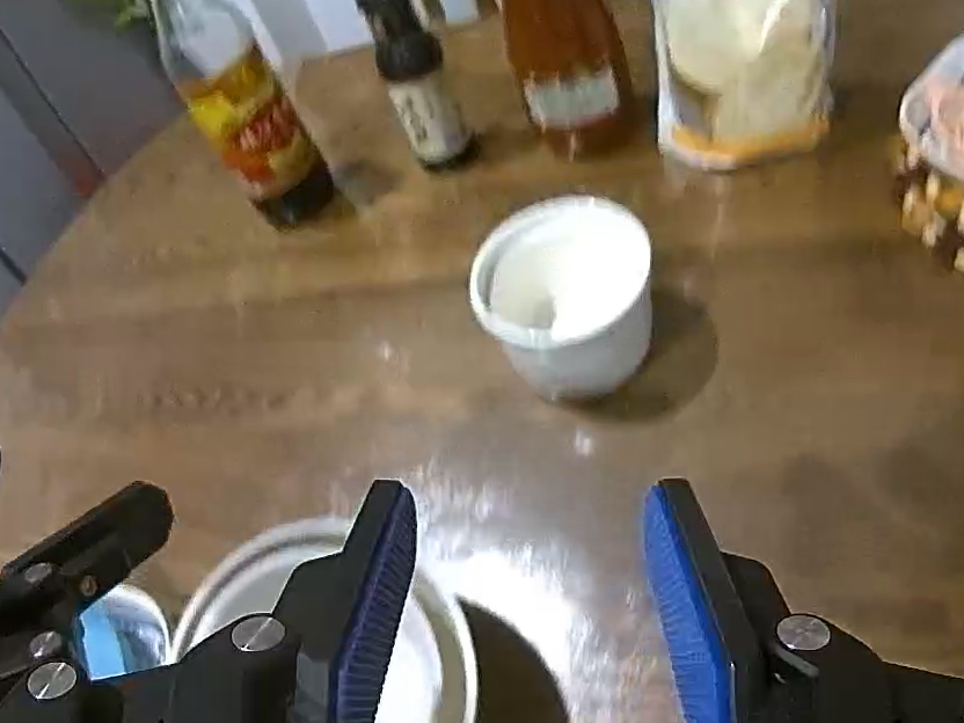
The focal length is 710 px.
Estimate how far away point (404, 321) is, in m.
0.424
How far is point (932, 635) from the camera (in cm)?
24.1
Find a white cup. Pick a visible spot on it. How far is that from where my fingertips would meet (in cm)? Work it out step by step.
Where the fingertips would meet: pixel (538, 510), depth ≈ 12.9 cm
White cup: pixel (564, 291), depth ≈ 35.8 cm
Forward = object depth − fingertip depth = 35.8 − 12.9 = 22.9 cm
Right of the fingertips ≈ 1.5 cm
Down from the fingertips ≈ -4.8 cm
Total distance = √(forward² + right² + down²) = √(22.9² + 1.5² + (-4.8)²) = 23.4 cm
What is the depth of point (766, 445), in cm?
31.7
